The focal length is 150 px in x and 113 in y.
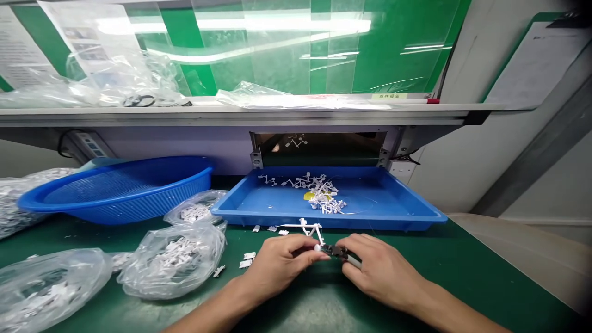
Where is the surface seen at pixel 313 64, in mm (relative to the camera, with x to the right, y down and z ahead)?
(32, -395, 432)

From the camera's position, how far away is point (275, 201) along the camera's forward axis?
506 mm

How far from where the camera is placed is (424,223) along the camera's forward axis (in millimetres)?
350

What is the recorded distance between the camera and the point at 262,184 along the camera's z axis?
0.619m

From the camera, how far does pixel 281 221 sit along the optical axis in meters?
0.410

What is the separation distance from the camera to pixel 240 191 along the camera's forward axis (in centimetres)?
49.5

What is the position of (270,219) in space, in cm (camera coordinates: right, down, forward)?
(-8.6, 19.4, 40.7)

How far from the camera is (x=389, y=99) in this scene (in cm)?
45.8

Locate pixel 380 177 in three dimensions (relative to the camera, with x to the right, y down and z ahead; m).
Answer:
(0.340, 0.067, 0.637)

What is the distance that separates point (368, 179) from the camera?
629mm

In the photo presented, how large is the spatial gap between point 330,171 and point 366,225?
1.283 feet

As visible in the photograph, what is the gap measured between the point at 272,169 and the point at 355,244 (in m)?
0.577

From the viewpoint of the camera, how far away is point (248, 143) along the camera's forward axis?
2.102ft

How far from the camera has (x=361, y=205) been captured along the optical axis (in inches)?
18.78

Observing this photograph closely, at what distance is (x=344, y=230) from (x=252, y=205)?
29.2cm
